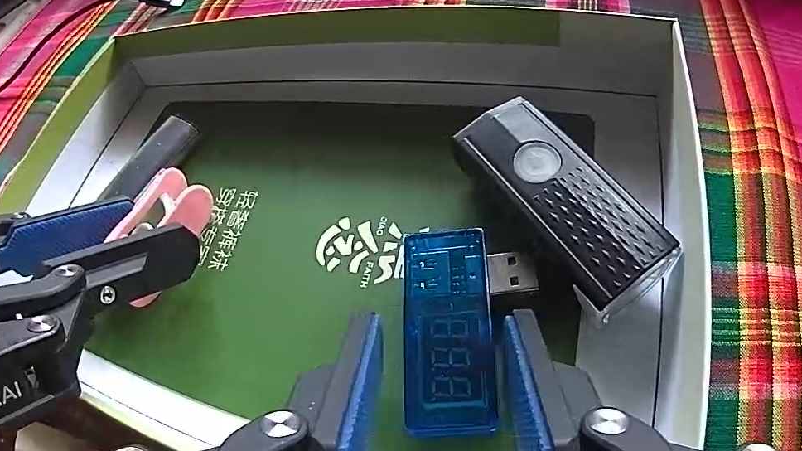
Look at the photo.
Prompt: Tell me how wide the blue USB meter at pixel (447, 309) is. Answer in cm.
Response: 2 centimetres

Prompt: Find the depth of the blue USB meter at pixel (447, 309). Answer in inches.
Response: 5 inches

